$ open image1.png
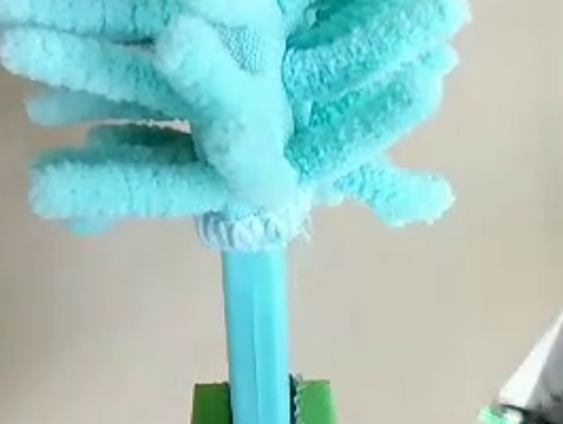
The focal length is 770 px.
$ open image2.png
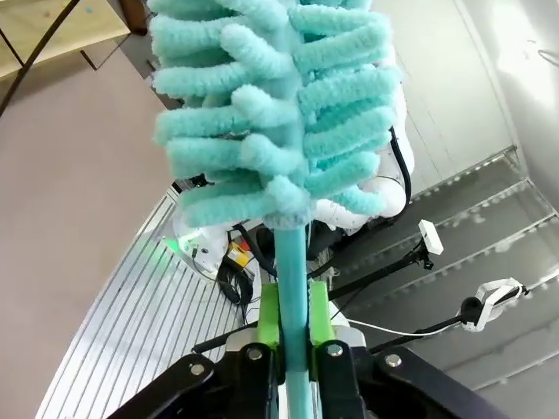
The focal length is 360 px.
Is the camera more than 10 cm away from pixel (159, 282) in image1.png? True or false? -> true
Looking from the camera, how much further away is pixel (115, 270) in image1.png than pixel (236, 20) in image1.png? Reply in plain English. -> Close to 15.6 cm.
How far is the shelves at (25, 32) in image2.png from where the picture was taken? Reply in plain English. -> 50.0 cm from the camera.
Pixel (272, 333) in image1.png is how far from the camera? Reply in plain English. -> It's roughly 11.6 cm from the lens.
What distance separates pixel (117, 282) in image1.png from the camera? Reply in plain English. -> The camera is 24.8 cm from pixel (117, 282) in image1.png.
